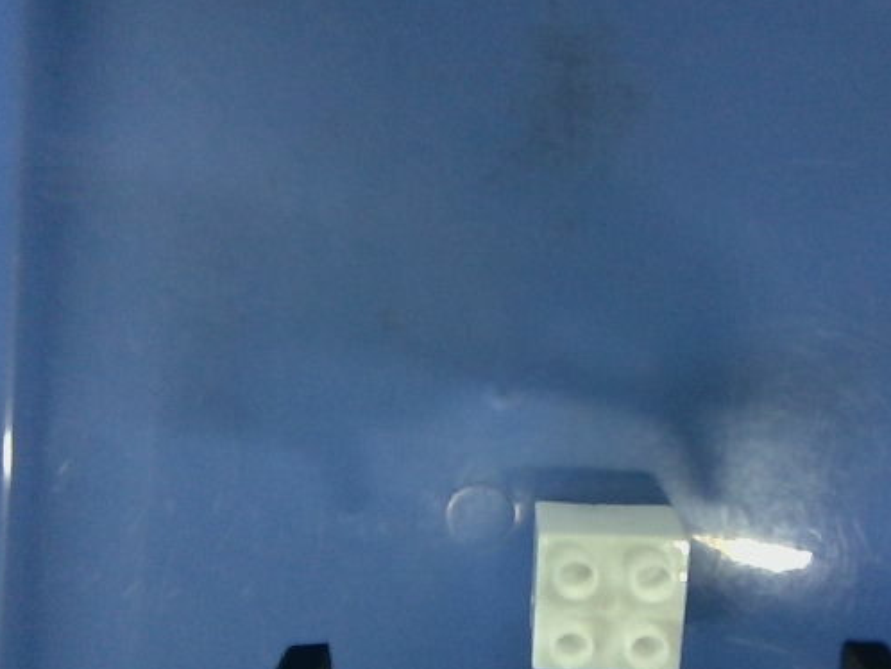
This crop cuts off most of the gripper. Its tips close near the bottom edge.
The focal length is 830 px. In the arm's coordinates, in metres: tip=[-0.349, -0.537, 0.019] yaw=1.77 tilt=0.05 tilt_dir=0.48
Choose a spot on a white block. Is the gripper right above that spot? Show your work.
White block: pixel (607, 591)
Spot straight below the gripper: (584, 620)
Error right in the image ≈ 0.005 m
Error up in the image ≈ 0.005 m
Image right, in the arm's axes = (cos(yaw), sin(yaw)) = (cos(1.77), sin(1.77)) = (-0.198, 0.980)
Image up, in the arm's axes = (-sin(yaw), cos(yaw)) = (-0.980, -0.198)
Move = error right · image right + error up · image up = 0.005 · (-0.198, 0.980) + 0.005 · (-0.980, -0.198) = (-0.006, 0.004) m
Target = tip + move = (-0.349, -0.537) + (-0.006, 0.004) = (-0.355, -0.533) m
Length of the move = √((-0.006)² + 0.004²) = 0.007 m
Lined up (within 0.02 m)? 0.007 < 0.02, so yes
